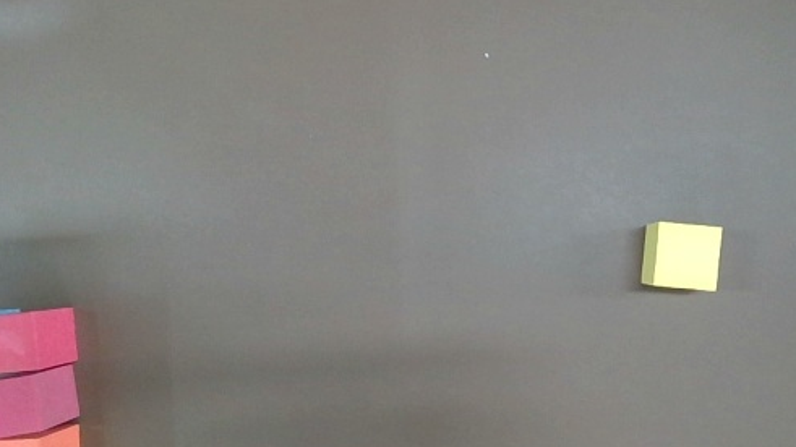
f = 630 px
An arrow in the image starts at the red block near (34, 340) and ends at the yellow cube near (683, 251). Ignoring vertical movement, which way does it point, right or left?
right
Using column numbers that increase to the right, is the column of the red block near (34, 340) the bigger number compared with the yellow cube near (683, 251)?
no
If the image is read out row by row starting from the top, is the red block near (34, 340) reached after the yellow cube near (683, 251)?
yes
